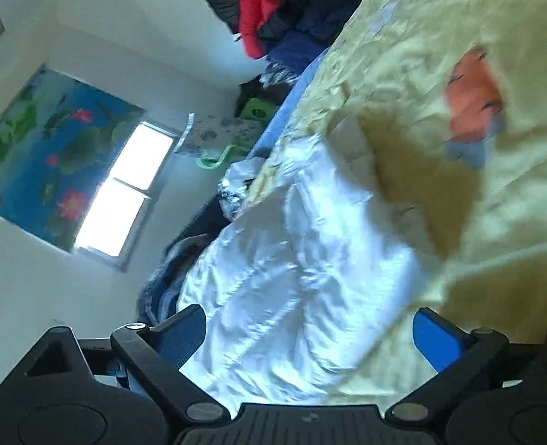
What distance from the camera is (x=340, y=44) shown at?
53.5 cm

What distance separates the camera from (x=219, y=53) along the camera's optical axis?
247.9cm

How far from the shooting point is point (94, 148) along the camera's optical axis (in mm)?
2267

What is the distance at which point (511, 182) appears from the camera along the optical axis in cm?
12.5

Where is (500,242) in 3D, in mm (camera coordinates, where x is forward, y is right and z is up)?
(122, 92, -8)

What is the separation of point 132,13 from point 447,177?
2.89m

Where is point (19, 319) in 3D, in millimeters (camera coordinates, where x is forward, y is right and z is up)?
(1743, -1651, -602)

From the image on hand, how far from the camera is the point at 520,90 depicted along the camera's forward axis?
133 mm

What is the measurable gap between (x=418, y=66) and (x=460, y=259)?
18.6cm

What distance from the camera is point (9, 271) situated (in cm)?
180.3

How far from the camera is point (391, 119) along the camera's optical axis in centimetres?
26.4

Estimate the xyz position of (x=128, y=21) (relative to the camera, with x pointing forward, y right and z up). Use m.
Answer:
(2.323, -1.208, 1.603)

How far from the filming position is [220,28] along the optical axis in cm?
224.3

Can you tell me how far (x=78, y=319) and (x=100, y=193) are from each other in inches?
33.59

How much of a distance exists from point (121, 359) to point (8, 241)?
98.11 inches

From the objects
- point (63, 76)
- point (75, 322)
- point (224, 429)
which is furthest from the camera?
point (63, 76)

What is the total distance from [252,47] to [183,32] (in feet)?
3.52

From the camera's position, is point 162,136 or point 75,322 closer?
point 75,322

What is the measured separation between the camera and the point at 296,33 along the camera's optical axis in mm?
1291

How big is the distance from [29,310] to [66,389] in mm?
2381

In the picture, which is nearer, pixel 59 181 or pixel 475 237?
pixel 475 237

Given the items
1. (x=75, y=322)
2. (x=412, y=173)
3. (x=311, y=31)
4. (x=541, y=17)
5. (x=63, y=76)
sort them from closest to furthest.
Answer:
1. (x=541, y=17)
2. (x=412, y=173)
3. (x=311, y=31)
4. (x=75, y=322)
5. (x=63, y=76)

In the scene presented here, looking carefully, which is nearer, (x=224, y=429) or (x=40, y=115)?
(x=224, y=429)
